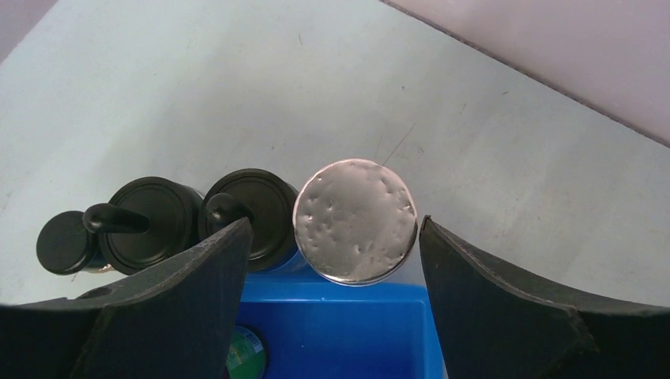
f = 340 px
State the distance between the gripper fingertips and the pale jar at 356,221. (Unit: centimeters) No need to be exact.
1
